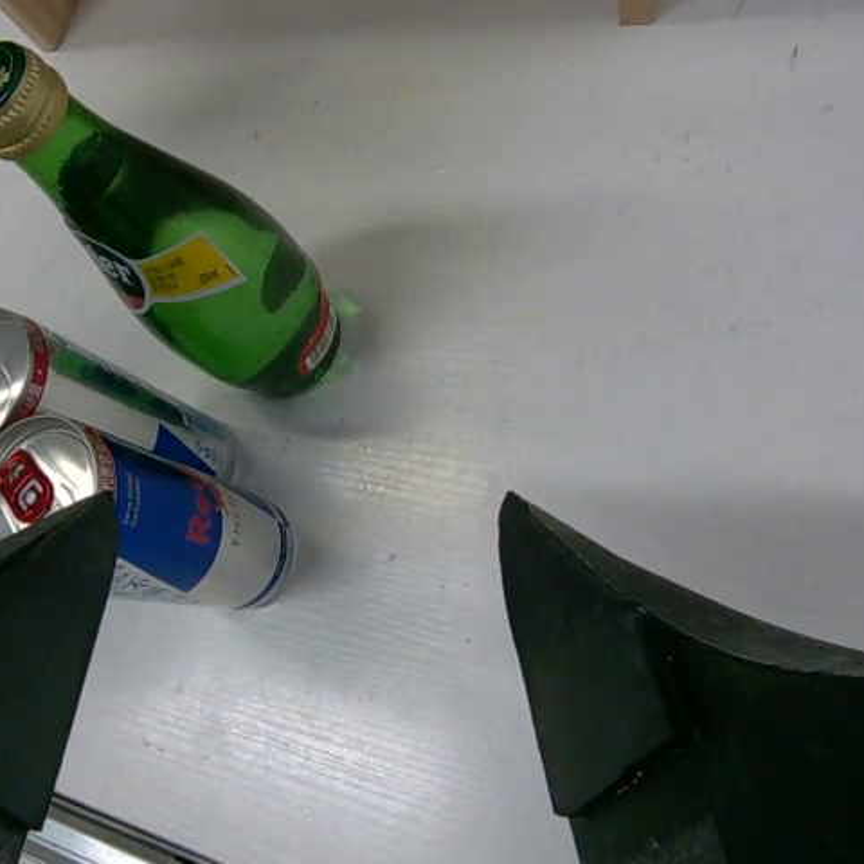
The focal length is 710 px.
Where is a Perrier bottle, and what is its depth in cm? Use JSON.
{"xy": [197, 260], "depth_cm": 23.7}
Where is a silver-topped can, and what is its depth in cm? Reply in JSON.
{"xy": [204, 540], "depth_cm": 24.9}
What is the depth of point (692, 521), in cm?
25.9
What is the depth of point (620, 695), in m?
0.085
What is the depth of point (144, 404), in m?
0.278
